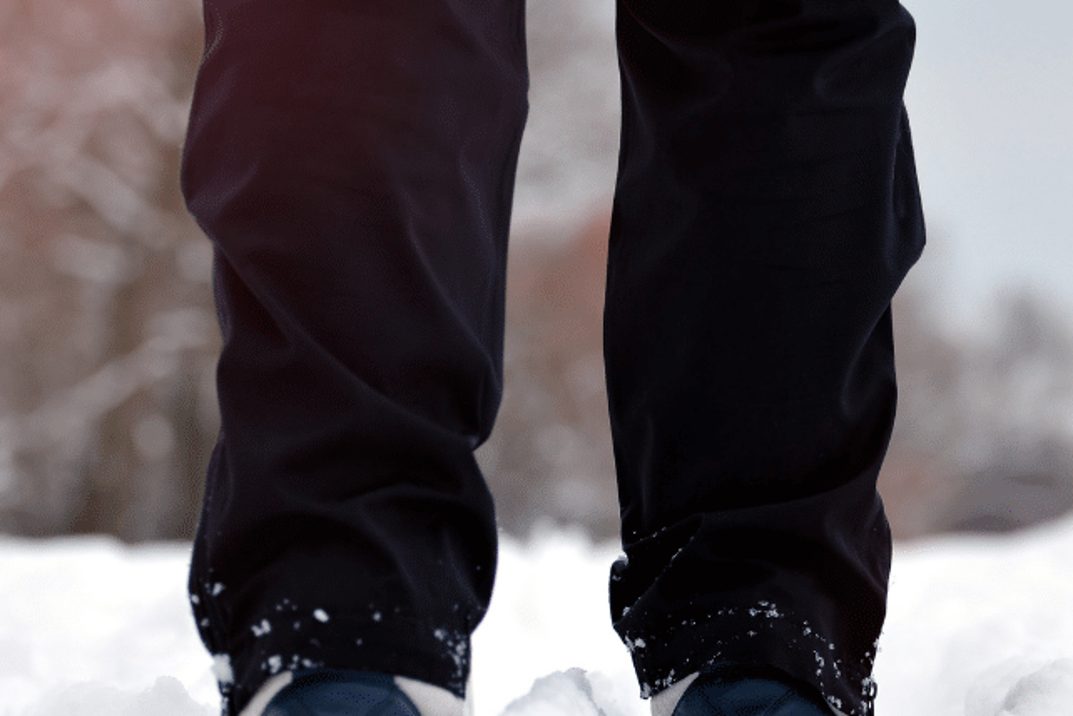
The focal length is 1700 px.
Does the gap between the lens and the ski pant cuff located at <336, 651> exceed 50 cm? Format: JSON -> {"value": true}
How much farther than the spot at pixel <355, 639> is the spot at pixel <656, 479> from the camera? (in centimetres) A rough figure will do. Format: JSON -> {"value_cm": 16}
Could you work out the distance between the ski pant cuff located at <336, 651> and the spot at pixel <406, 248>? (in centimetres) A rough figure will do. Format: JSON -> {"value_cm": 21}
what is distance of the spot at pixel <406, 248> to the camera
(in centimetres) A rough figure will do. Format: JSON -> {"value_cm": 87}
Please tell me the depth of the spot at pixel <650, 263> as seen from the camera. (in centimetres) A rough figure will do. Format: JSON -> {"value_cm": 100}
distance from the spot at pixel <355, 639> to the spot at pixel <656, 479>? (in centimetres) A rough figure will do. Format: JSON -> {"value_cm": 24}
